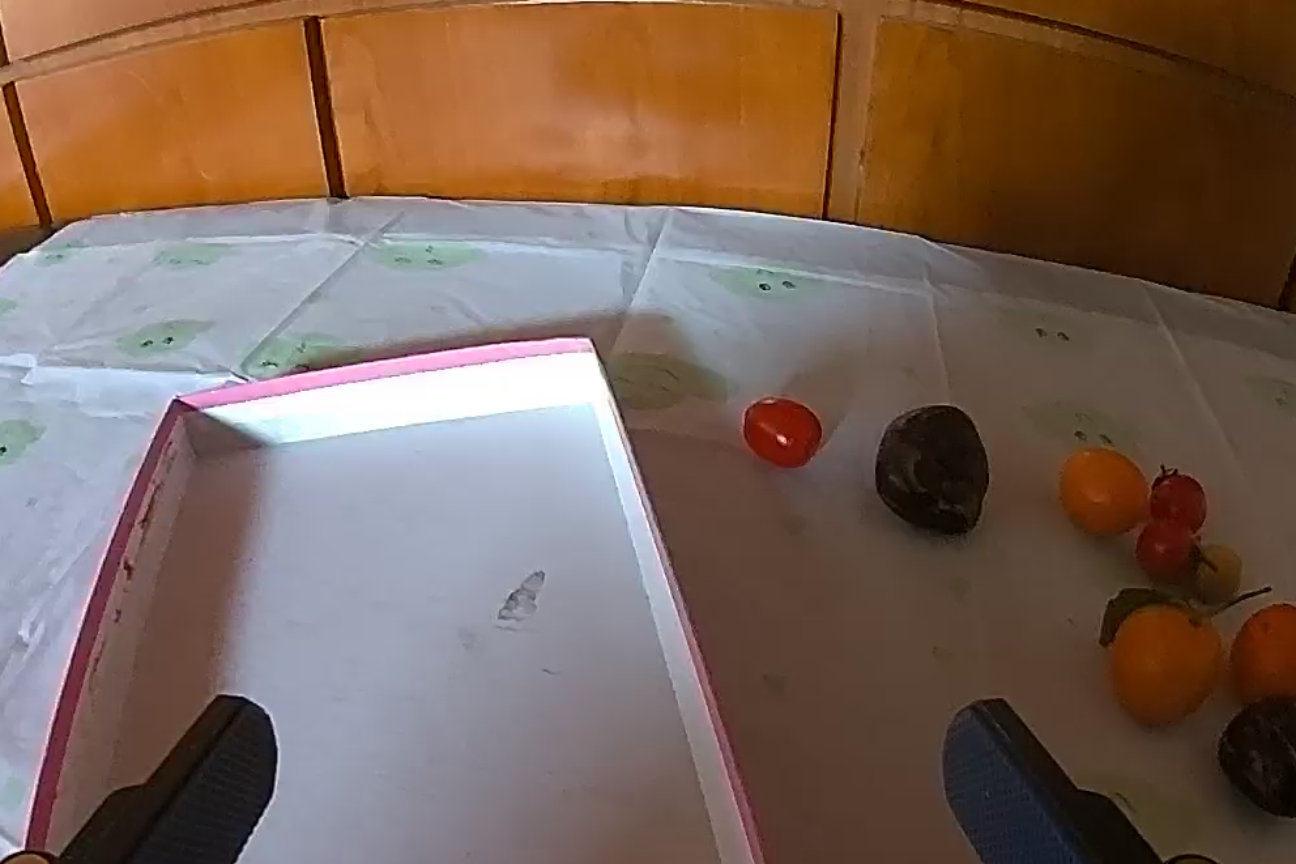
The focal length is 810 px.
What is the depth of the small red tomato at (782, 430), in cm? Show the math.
True size ≈ 3.3 cm
Edge pixels: (743, 415), (818, 445)
Apparent size = √((818 − 743)² + (445 − 415)²) = 81 px
Depth = focal length × true size ÷ apparent size = 810 × 3.3 ÷ 81 = 33.0 cm
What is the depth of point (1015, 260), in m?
0.484
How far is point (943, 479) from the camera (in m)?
0.285
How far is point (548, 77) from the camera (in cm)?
51.1
